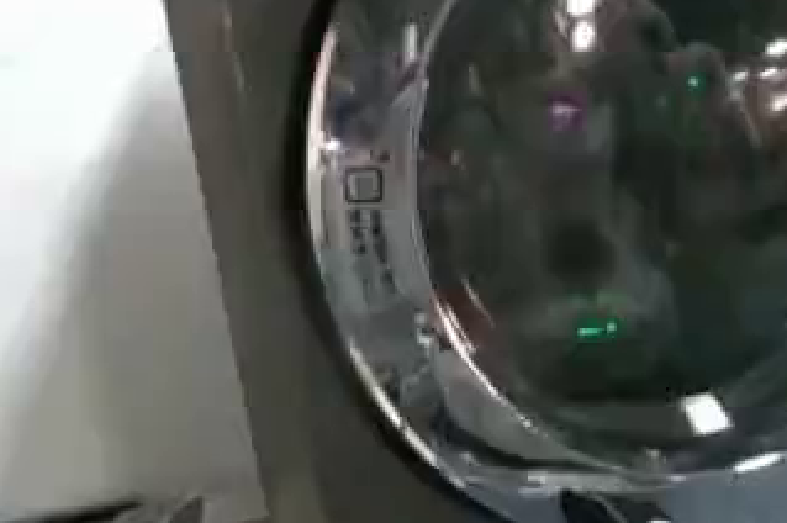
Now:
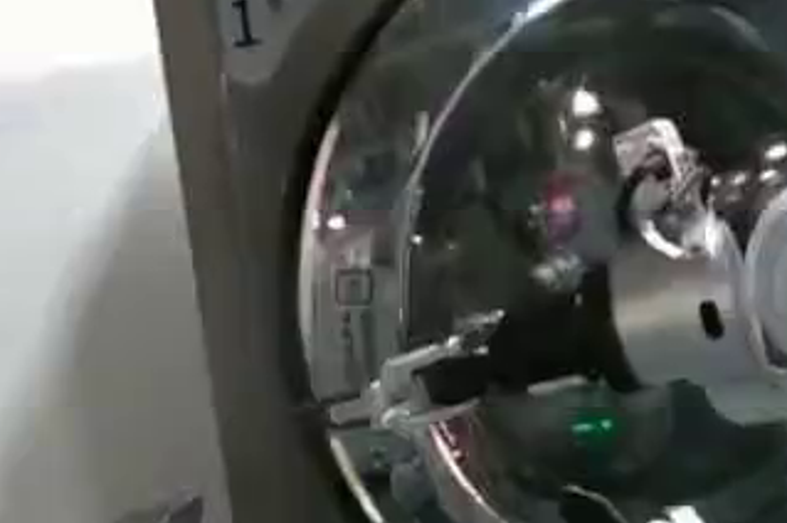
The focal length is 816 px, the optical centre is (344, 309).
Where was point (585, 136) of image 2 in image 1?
[584, 34]
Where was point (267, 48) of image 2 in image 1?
out of view
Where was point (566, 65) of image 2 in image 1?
out of view
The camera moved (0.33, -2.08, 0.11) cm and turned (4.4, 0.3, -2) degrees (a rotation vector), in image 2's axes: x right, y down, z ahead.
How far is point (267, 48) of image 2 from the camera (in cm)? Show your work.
Same point in image 1: out of view, so can't triangulate
Depth by eye ≈ 54.4 cm
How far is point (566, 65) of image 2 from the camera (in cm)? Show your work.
Same point in image 1: out of view, so can't triangulate
Depth by eye ≈ 54.2 cm
